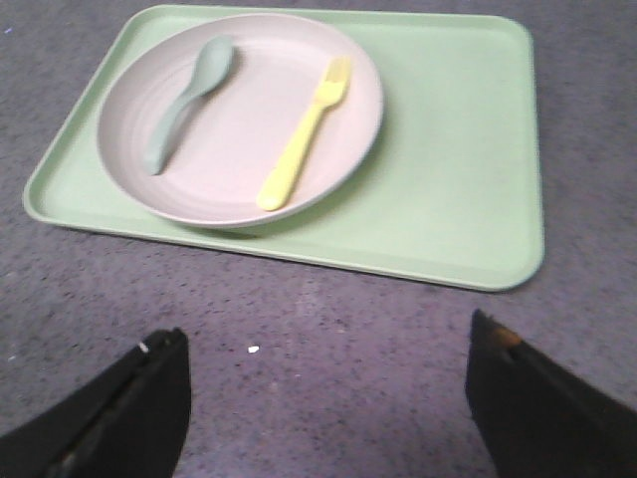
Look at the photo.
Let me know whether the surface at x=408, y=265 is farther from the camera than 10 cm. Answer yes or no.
yes
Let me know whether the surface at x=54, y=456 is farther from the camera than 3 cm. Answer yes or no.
yes
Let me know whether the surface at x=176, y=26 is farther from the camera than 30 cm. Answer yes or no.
yes
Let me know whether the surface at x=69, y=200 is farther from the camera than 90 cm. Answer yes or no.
no
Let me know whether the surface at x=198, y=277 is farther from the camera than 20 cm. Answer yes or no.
yes
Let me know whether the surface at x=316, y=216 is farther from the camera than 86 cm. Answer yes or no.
no
